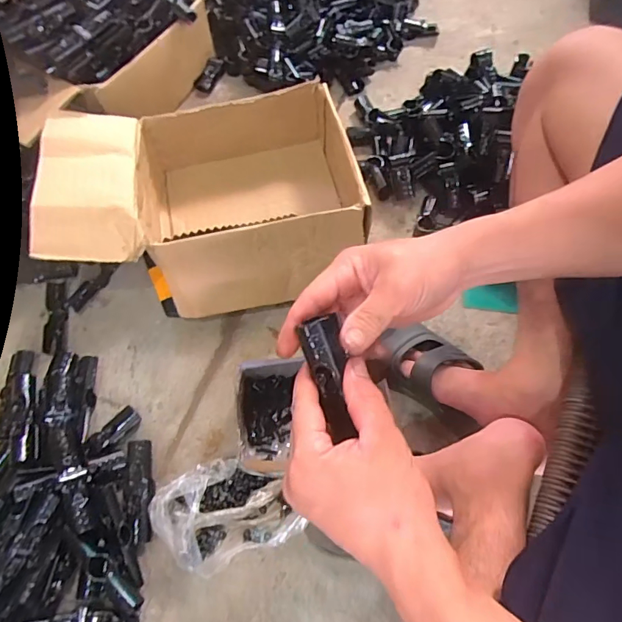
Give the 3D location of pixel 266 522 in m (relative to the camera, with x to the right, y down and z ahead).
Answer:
(-0.059, 0.283, 0.609)

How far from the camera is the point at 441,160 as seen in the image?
78.4 centimetres

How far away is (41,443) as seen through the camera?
632 mm

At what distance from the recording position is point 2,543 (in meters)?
0.572

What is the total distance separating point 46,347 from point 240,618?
510 millimetres

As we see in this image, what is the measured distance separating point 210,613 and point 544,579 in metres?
0.425

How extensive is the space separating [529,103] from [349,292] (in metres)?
0.326

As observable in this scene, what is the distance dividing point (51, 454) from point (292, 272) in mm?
423

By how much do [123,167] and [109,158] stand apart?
25 mm

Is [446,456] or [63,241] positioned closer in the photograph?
[446,456]

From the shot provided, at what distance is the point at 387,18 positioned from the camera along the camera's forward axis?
101.2cm

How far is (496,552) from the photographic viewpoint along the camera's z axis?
1.312 ft

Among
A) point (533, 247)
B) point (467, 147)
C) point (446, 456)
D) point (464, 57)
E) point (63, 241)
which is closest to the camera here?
point (533, 247)

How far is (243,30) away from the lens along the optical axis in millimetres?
993

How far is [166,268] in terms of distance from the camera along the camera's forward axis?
2.235 ft

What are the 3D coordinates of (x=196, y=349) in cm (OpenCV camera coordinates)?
(-18.5, 6.2, 73.6)

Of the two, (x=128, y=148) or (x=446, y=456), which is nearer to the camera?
(x=446, y=456)

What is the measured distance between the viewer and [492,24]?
1042mm

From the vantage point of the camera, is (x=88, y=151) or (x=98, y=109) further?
(x=98, y=109)

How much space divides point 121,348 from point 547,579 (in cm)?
64.3

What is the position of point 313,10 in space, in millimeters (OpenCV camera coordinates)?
(6, -660, 997)

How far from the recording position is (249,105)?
0.792 m

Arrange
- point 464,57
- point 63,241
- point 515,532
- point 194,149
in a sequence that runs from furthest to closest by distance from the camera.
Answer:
point 464,57, point 194,149, point 63,241, point 515,532
